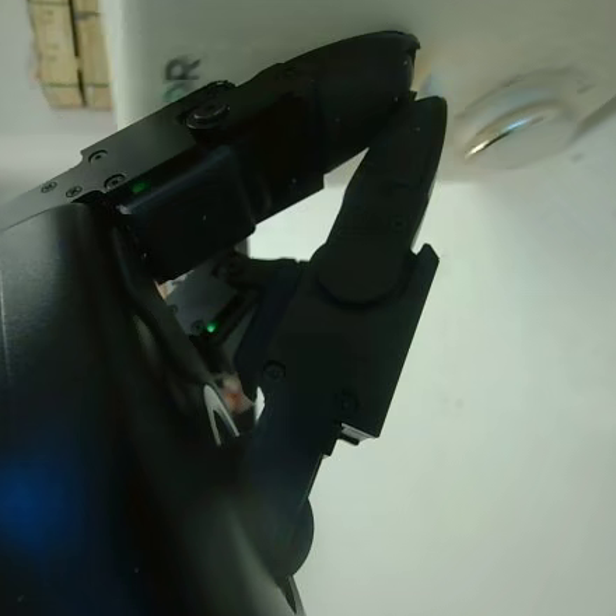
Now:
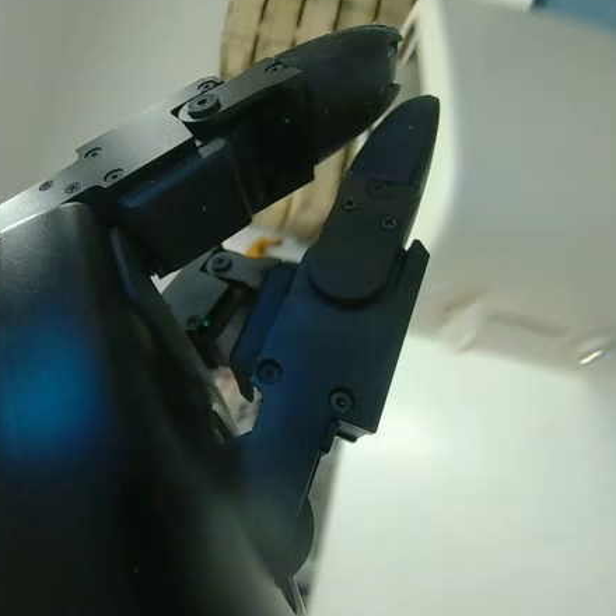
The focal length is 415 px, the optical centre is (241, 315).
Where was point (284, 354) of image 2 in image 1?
moved
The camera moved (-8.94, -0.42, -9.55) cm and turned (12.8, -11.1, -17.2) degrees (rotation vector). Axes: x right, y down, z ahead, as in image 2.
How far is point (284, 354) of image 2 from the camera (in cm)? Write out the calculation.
Same point in image 1: it moved, so can't triangulate
Estimated depth: about 8.0 cm
